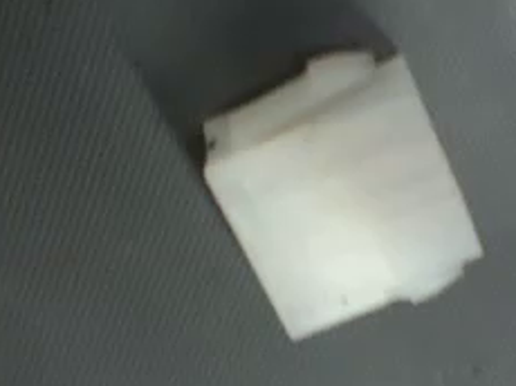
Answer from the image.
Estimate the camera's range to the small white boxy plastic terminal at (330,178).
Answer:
Approximately 153 millimetres.
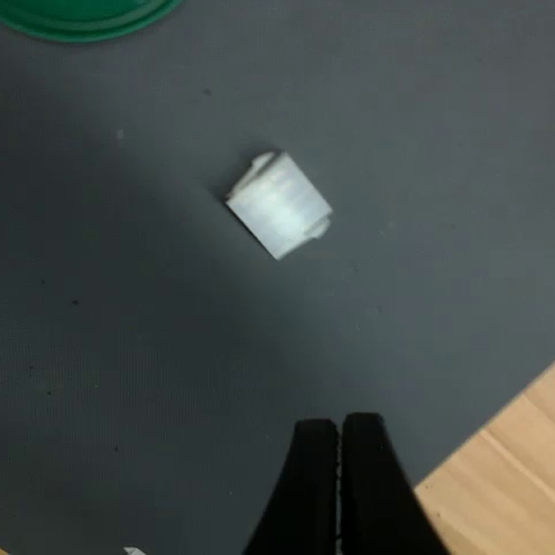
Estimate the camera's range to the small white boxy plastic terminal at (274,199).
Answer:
Approximately 228 millimetres.
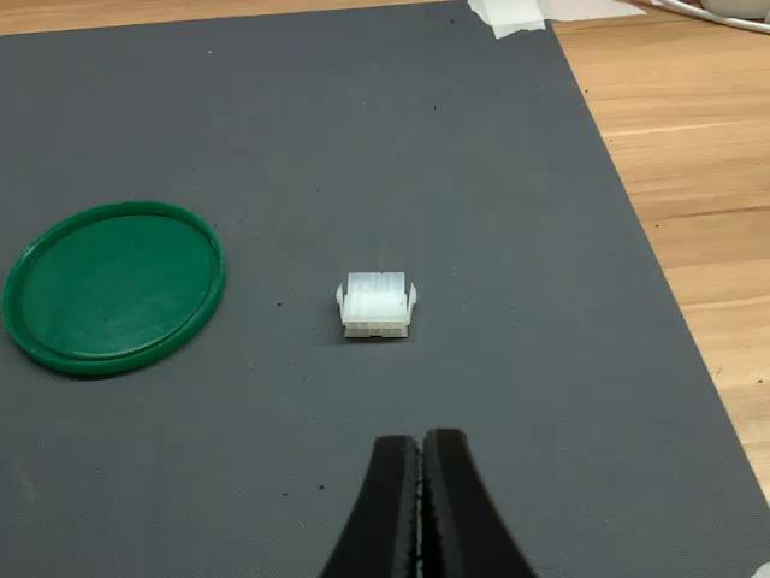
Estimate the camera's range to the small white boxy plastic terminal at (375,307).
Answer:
Approximately 282 millimetres.
